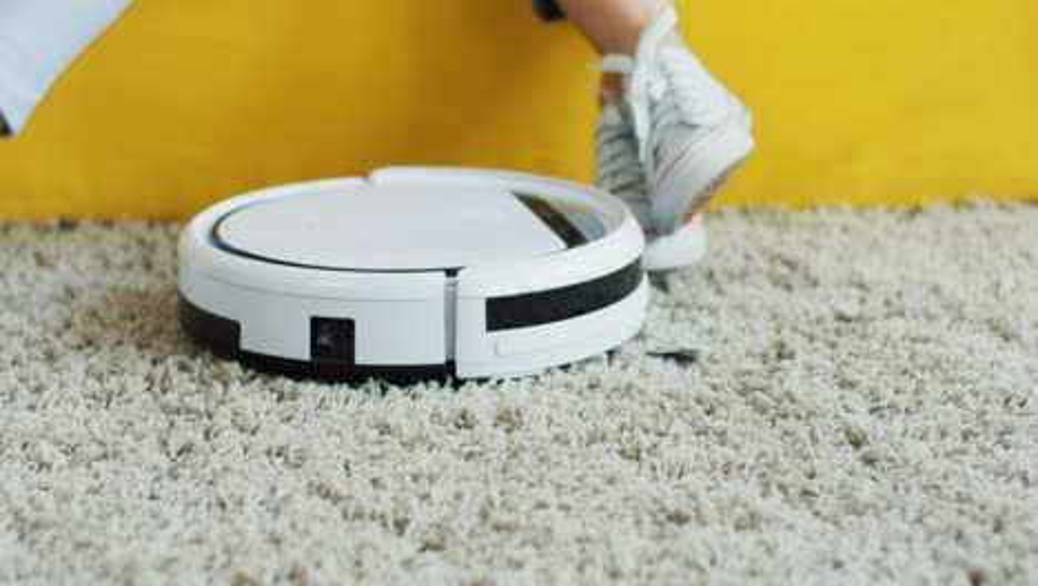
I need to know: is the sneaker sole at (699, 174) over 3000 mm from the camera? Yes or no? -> No.
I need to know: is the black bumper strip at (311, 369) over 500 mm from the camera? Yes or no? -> Yes.
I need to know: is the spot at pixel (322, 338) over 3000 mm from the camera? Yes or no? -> No.
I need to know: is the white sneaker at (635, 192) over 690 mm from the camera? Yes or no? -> Yes.
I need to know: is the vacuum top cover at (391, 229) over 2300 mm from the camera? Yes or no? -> No.
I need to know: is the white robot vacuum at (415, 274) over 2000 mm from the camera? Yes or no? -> No.
